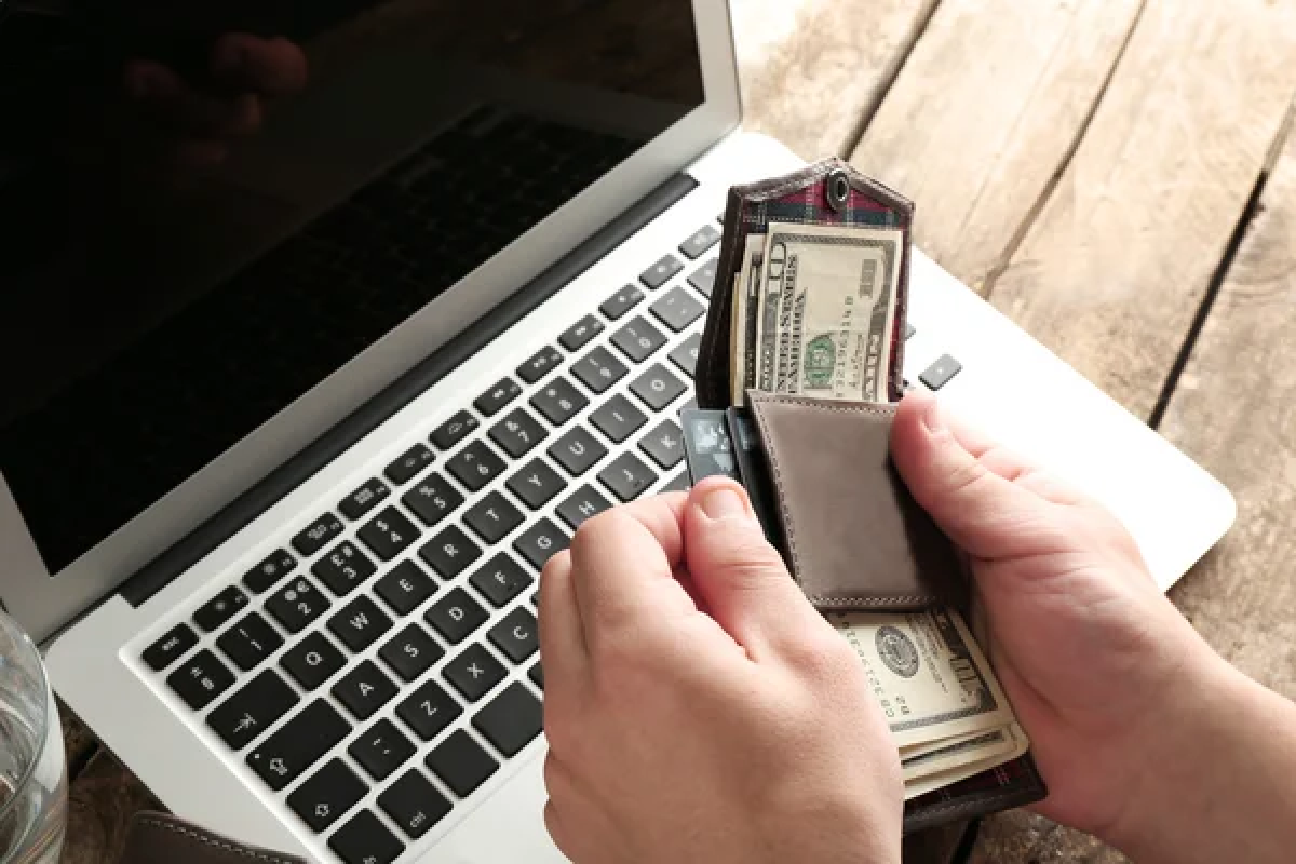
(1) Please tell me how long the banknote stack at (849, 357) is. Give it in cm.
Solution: Tip to tip, the banknote stack at (849, 357) measures about 15.5cm.
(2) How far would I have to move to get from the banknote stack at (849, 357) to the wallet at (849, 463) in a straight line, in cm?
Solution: As the crow flies, the banknote stack at (849, 357) to the wallet at (849, 463) is 3.8cm.
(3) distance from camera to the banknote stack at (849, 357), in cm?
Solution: From where the picture was taken, the banknote stack at (849, 357) is about 66.9cm away.
